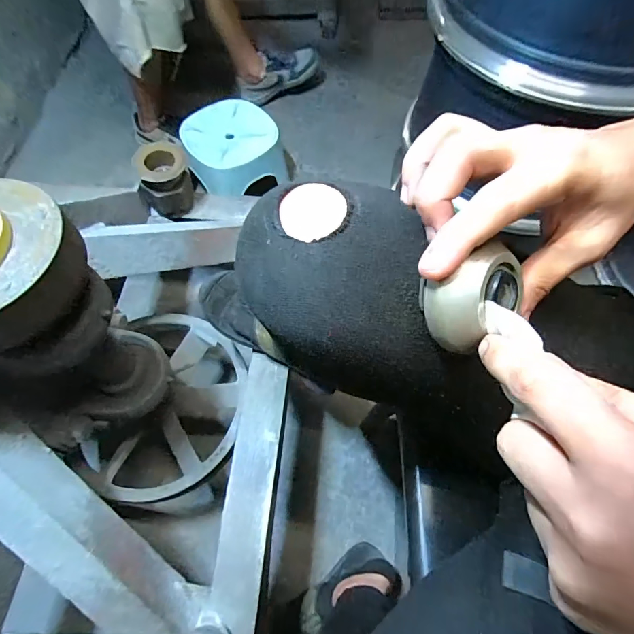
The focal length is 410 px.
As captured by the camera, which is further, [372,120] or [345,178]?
[372,120]

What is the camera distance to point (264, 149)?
94.8 cm

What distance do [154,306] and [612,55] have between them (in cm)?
93.3

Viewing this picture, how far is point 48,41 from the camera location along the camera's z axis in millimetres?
1154

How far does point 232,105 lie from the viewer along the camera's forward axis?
1.007 m

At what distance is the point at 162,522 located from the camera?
30.54 inches

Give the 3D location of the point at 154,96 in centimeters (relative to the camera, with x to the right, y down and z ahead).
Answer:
(-42.1, -56.8, 105.0)

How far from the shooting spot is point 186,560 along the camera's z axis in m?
0.756

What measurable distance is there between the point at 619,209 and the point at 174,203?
66.6 centimetres

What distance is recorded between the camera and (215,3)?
0.966 m

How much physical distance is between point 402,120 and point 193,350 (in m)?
0.930

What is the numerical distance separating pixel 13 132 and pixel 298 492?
3.790 ft

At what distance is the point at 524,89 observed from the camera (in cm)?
59.2

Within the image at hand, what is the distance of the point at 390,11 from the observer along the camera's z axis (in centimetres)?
134.3

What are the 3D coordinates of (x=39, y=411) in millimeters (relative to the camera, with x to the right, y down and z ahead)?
(-350, 120, 512)

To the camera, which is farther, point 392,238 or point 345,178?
point 345,178

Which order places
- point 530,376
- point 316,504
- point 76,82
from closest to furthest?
point 530,376 < point 316,504 < point 76,82

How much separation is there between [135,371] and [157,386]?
0.038 meters

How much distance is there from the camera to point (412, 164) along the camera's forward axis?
0.737ft

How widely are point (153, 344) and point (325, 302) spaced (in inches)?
18.08

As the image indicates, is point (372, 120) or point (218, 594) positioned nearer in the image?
point (218, 594)

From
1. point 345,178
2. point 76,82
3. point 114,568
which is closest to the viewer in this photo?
point 114,568

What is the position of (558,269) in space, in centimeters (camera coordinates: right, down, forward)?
(13.1, -2.6, 22.0)
